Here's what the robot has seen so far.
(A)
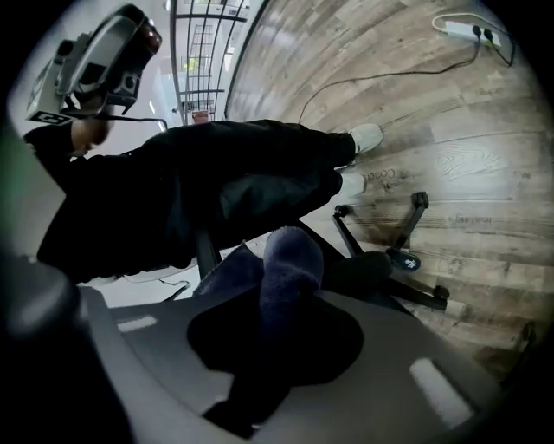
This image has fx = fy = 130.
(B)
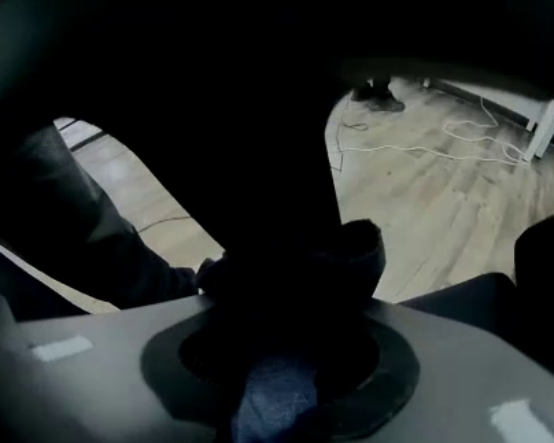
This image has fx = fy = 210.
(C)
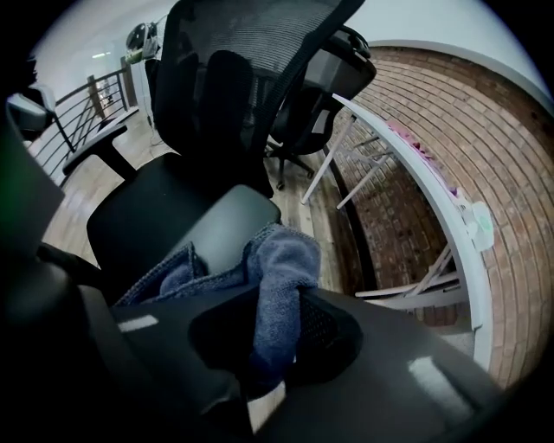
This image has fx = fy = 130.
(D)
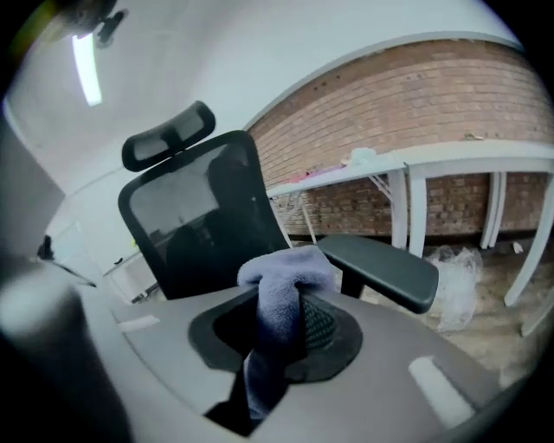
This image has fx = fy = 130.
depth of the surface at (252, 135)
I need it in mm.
1280 mm
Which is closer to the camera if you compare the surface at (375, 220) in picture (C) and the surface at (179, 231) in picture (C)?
the surface at (179, 231) in picture (C)
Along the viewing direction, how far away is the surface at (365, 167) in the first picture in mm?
545 mm
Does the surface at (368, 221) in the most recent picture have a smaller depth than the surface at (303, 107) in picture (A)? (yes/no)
no
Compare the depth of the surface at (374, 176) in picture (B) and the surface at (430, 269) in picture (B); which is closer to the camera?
the surface at (430, 269) in picture (B)
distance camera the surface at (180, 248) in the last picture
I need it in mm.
325 mm
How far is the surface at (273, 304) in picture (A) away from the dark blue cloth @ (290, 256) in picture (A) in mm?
38 mm
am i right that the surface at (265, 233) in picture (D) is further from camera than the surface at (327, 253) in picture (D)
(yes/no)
yes
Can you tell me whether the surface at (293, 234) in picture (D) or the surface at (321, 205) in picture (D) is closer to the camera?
the surface at (321, 205) in picture (D)
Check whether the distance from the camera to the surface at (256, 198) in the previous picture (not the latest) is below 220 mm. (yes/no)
yes
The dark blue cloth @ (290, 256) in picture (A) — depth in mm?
102 mm
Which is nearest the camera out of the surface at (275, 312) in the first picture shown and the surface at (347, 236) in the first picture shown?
the surface at (275, 312) in the first picture shown
